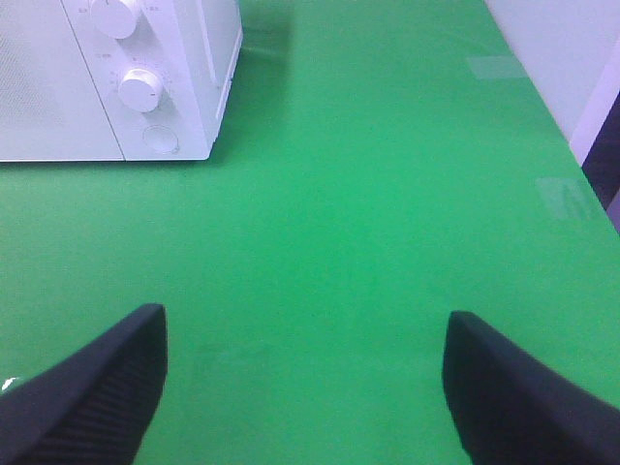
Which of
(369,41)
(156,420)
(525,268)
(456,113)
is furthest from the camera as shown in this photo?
(369,41)

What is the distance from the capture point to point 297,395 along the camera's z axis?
35.8cm

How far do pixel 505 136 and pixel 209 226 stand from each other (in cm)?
34.5

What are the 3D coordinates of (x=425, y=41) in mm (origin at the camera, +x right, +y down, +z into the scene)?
(165, -249, 699)

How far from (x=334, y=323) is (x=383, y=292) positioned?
5.2 cm

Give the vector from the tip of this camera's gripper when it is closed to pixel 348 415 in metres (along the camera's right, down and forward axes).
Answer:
(0.027, 0.112, 0.227)

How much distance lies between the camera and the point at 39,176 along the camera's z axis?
1.731ft

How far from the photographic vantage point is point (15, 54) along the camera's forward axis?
0.429m

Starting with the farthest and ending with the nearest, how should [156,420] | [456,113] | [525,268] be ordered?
[456,113], [525,268], [156,420]

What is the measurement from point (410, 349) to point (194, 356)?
170mm

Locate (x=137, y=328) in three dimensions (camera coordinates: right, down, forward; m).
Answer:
(-0.035, 0.023, 0.098)

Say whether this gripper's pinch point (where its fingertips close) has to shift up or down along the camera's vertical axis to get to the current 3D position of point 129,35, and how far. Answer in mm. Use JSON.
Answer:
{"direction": "up", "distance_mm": 178}

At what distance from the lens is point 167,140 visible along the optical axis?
495 millimetres

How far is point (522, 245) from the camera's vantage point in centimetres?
44.7

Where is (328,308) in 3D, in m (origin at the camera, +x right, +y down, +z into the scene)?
(0.016, 0.079, 0.406)

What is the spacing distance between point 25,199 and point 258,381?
323mm

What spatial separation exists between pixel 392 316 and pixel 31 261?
33.1 centimetres

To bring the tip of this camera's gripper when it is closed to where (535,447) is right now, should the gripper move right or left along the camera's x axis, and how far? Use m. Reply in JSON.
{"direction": "right", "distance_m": 0.037}

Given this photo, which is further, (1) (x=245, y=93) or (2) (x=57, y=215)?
(1) (x=245, y=93)

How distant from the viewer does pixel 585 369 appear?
366 millimetres

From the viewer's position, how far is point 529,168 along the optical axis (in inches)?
20.37

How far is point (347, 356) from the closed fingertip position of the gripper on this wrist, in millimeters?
270

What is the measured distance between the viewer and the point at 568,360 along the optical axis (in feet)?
1.216

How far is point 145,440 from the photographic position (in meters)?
0.342

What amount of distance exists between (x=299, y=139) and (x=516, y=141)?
244mm

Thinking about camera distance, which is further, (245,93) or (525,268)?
(245,93)
